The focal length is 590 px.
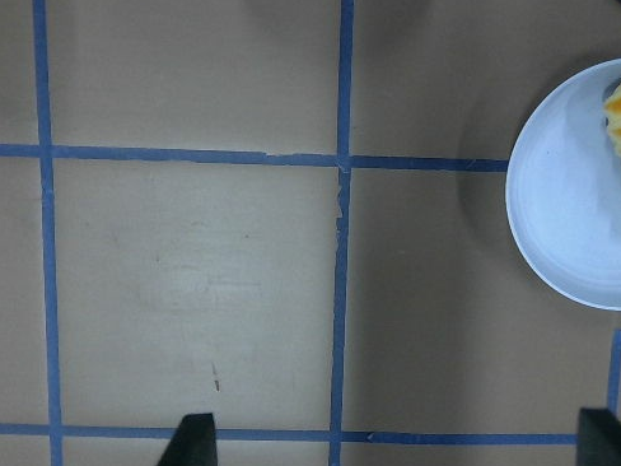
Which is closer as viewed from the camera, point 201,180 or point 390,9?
point 390,9

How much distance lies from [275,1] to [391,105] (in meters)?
0.122

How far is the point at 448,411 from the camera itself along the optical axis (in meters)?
0.517

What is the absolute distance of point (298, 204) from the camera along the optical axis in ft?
1.607

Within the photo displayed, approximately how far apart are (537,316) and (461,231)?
10.1 cm

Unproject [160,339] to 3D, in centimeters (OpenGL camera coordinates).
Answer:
(-12.7, -9.0, -51.6)

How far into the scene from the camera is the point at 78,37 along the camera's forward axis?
0.473 metres

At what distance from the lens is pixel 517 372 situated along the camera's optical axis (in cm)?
50.8

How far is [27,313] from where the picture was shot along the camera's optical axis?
0.516 metres

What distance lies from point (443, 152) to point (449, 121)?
2.5 centimetres

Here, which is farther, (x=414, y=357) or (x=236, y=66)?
(x=414, y=357)

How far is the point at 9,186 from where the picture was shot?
498 millimetres

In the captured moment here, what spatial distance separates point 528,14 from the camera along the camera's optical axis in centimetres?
45.4

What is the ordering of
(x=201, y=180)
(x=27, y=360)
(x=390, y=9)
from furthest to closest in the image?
(x=27, y=360) → (x=201, y=180) → (x=390, y=9)

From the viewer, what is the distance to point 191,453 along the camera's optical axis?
128mm

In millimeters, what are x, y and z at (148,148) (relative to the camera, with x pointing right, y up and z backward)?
(-132, 69, -487)

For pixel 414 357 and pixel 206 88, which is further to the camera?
pixel 414 357

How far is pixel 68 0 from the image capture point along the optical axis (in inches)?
18.45

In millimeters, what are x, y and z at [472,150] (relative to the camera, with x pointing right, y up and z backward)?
(133, 67, -476)

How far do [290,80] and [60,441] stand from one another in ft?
1.215

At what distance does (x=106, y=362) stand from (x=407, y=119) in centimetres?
32.8

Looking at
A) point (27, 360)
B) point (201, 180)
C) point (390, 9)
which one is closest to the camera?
point (390, 9)

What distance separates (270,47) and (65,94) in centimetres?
16.9
